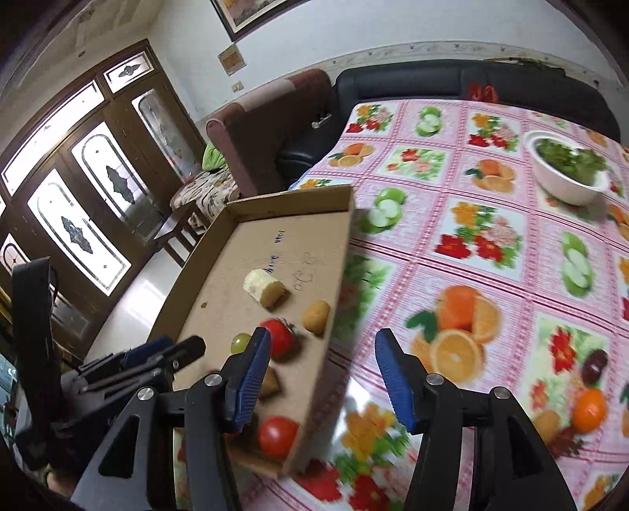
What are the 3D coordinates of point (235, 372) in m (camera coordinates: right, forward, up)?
(-0.032, 0.081, -0.038)

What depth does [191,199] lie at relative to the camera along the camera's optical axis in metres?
1.83

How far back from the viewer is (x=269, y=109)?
3.706 ft

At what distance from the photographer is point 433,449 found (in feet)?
0.15

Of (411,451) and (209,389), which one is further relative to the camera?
(411,451)

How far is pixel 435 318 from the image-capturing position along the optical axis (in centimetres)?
18.5

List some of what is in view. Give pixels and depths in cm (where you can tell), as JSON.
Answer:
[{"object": "tan round fruit", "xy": [317, 315], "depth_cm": 19.6}, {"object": "green grape", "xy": [240, 342]}, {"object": "cardboard tray", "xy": [346, 204]}, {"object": "red tomato", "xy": [281, 340], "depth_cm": 18.9}, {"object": "pink fruit-print cloth", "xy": [472, 236], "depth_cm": 22.0}]

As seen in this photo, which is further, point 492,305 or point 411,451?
point 492,305

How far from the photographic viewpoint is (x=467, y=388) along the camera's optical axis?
140mm

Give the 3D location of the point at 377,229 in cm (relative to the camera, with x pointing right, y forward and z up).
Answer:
(6.6, 27.3, 4.7)

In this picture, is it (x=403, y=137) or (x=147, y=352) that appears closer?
(x=147, y=352)

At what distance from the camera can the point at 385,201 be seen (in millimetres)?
297

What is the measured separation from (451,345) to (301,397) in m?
0.13

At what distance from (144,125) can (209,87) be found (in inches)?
35.37

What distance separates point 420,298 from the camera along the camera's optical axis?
0.20m

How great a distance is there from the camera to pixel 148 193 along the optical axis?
2.27 m

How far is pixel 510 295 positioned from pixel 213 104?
3159mm

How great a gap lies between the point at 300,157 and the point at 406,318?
3.978ft
